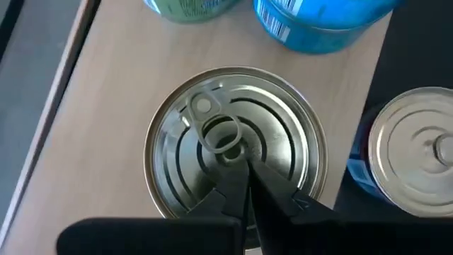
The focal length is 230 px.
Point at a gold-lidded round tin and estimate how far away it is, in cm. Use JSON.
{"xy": [282, 134], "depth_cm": 12.2}
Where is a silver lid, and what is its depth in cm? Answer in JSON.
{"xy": [411, 137], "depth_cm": 14.6}
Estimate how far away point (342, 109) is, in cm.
14.8
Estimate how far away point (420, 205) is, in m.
0.139
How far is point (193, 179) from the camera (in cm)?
12.3
